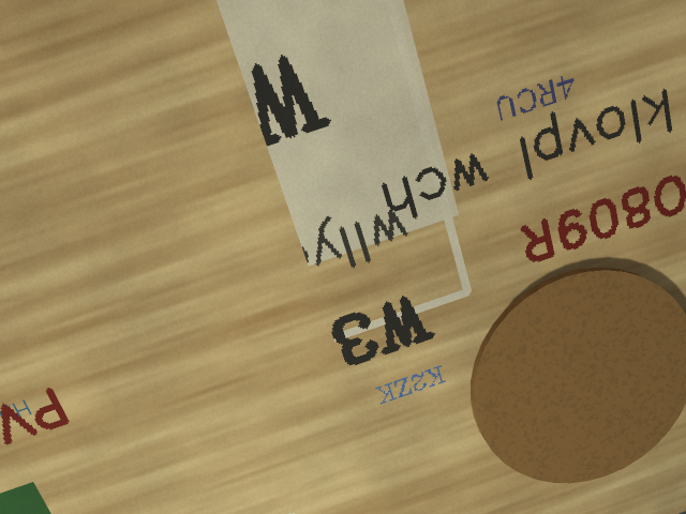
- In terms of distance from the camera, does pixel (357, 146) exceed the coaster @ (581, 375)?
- No
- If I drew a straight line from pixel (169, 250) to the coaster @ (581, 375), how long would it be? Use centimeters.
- 17.1 centimeters
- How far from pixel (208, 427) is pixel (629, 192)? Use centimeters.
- 18.7 centimeters
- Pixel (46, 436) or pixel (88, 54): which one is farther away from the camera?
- Pixel (46, 436)
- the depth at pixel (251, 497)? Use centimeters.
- 26.3 centimeters
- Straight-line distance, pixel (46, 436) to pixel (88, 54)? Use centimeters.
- 14.2 centimeters
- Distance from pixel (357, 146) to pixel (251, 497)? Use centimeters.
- 14.9 centimeters
